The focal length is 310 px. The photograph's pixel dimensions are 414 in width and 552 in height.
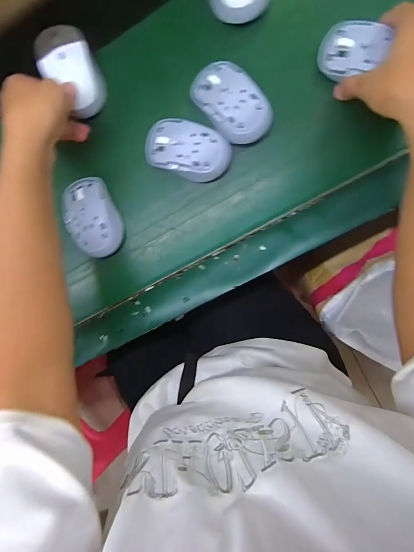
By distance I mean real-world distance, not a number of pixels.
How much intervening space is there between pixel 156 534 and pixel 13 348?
0.653ft

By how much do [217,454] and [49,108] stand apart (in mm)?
391

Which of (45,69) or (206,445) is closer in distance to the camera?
(206,445)

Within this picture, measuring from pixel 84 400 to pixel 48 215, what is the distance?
3.639 ft

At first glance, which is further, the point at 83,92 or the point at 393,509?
the point at 83,92

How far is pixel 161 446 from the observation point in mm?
314

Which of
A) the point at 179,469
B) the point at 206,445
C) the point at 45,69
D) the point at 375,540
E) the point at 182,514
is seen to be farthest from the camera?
the point at 45,69

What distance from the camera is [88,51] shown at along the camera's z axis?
37.4 centimetres

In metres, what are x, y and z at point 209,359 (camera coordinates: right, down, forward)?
(0.005, 0.138, 0.515)

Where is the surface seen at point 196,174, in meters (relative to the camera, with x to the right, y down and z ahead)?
(-0.013, -0.121, 0.372)

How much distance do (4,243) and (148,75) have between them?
0.289m

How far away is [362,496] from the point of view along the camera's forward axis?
0.686 ft

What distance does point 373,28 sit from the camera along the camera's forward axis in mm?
330

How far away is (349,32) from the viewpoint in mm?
343

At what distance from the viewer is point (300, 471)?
0.827ft

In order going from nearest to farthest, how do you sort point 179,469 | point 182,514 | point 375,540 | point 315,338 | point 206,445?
point 375,540 < point 182,514 < point 179,469 < point 206,445 < point 315,338

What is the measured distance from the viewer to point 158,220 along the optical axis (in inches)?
16.38

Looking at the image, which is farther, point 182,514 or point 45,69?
point 45,69

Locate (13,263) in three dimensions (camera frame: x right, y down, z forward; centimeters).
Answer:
(-18.6, -1.2, 29.9)

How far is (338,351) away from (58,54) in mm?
626

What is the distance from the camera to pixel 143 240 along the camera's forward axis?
0.420 m

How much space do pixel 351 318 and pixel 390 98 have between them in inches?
19.63

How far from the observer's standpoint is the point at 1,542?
0.643 ft
